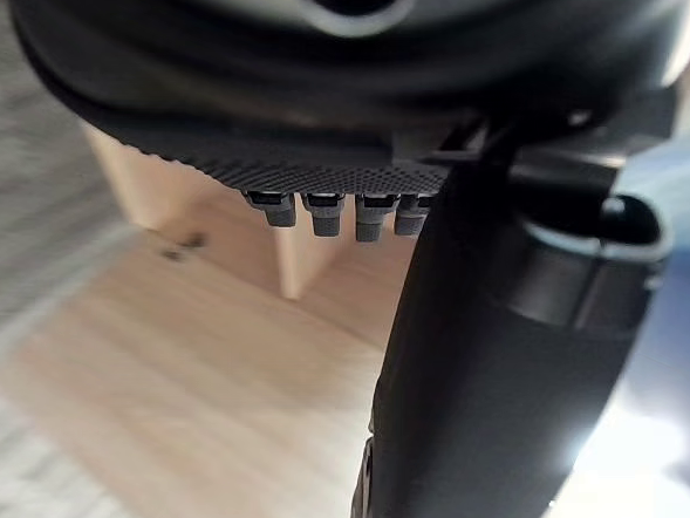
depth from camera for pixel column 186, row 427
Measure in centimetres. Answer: Around 55.2 cm.
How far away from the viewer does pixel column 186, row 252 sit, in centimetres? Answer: Around 75.7 cm.
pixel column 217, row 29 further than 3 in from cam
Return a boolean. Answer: False
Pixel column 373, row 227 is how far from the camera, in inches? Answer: 7.0 in or so.
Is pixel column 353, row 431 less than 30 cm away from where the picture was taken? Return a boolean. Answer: False
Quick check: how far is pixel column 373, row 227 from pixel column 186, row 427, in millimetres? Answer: It's about 543 mm.
